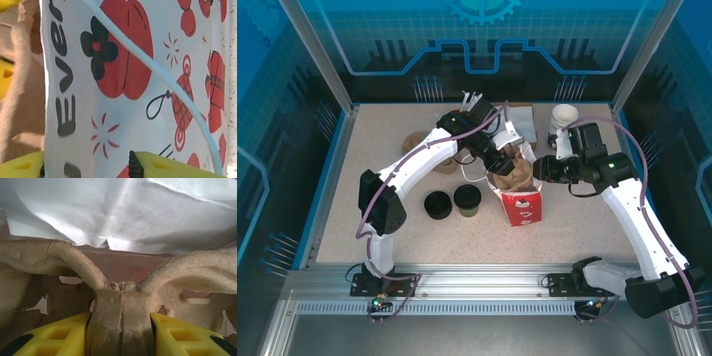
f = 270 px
<question>distance from camera to the printed wall at 141,33?
A. 28.4 cm
B. 7.9 cm
C. 4.1 cm
D. 14.9 cm</question>
<answer>D.</answer>
<question>distance from camera to pixel 209,175?
A. 4.7 cm
B. 7.6 cm</question>
<answer>B.</answer>
<question>distance from camera to pixel 9,49?
A. 9.1 cm
B. 12.7 cm</question>
<answer>B.</answer>
<question>distance from camera to pixel 199,36?
A. 34.0 cm
B. 22.2 cm</question>
<answer>B.</answer>
<question>distance from camera to pixel 37,50?
A. 13.1 cm
B. 21.3 cm
C. 8.0 cm
D. 4.9 cm</question>
<answer>A.</answer>
<question>distance from camera to pixel 72,158?
A. 34.2 cm
B. 4.8 cm
C. 17.8 cm
D. 9.3 cm</question>
<answer>D.</answer>
<question>From where this photo was taken, how far away is pixel 236,54?
A. 80.5 cm
B. 31.1 cm
C. 50.1 cm</question>
<answer>B.</answer>
<question>Estimate the distance that separates pixel 37,50 and pixel 72,158.
A. 9.1 cm
B. 6.2 cm</question>
<answer>B.</answer>
